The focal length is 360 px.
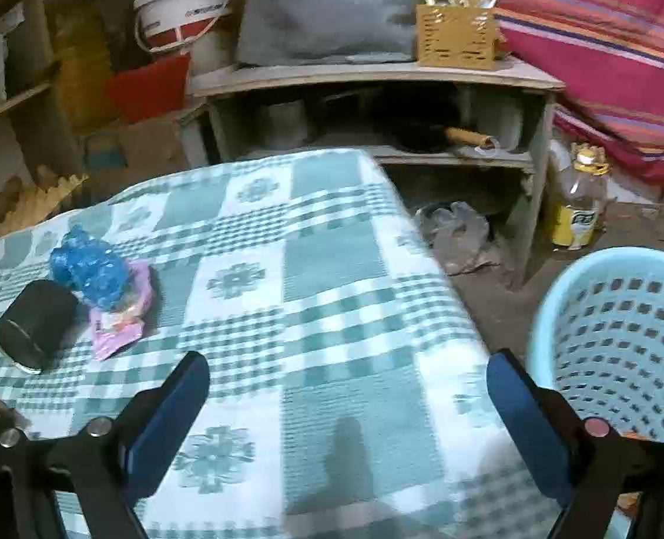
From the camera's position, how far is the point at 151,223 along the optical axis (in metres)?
0.380

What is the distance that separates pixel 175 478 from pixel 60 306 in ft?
0.594

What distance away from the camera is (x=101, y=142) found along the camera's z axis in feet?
2.262

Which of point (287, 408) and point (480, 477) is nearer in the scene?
point (480, 477)

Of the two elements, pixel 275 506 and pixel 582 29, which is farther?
pixel 582 29

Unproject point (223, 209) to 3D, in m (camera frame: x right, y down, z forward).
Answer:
(-0.120, -0.065, 0.383)

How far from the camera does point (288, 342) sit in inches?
9.17

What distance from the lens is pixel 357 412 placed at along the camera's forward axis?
18.7cm

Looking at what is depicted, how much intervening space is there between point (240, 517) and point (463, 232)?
0.868 meters

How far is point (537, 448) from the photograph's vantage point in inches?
2.81

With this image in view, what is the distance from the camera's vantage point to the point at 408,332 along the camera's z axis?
0.735 feet

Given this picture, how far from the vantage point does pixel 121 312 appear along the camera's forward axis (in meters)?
0.266

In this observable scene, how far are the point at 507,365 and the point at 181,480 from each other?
0.174 metres

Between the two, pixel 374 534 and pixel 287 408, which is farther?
pixel 287 408

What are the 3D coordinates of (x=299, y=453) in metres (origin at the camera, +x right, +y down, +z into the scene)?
(-0.017, 0.097, 0.172)

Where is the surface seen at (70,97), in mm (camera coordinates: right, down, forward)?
(-654, -408, 643)

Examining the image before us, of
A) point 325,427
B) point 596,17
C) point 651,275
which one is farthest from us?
point 596,17

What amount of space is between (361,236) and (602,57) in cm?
105.1

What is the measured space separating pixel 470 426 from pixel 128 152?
0.816 m

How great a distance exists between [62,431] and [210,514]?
0.437 feet

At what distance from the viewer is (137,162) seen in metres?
0.699

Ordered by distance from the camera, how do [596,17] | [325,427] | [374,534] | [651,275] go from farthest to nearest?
[596,17]
[651,275]
[325,427]
[374,534]

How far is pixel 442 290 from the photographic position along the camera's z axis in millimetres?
248
